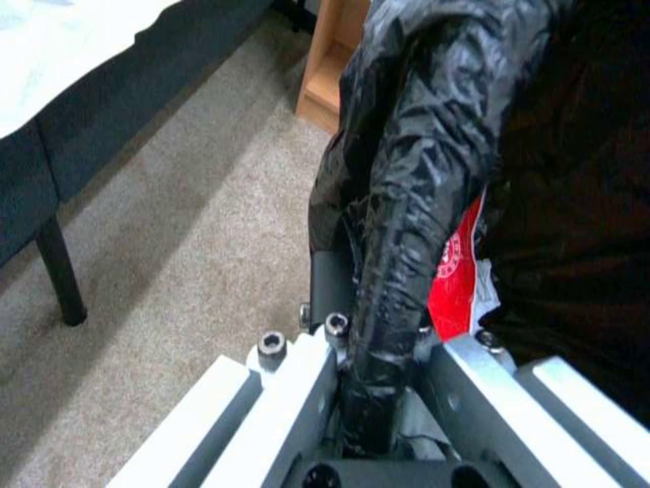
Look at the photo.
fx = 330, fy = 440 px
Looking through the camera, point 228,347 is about 0.521 m away.
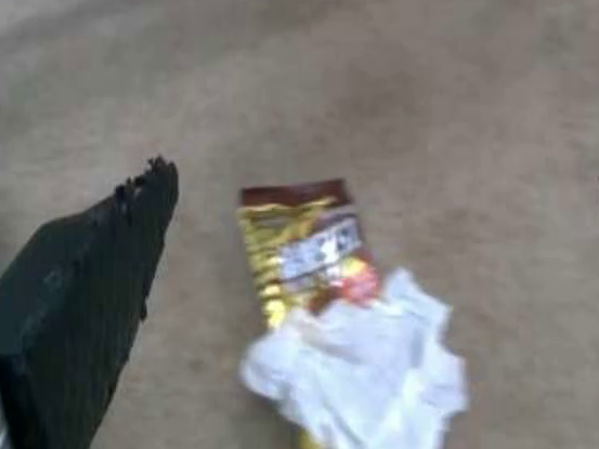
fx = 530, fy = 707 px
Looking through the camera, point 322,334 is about 0.282 m away.
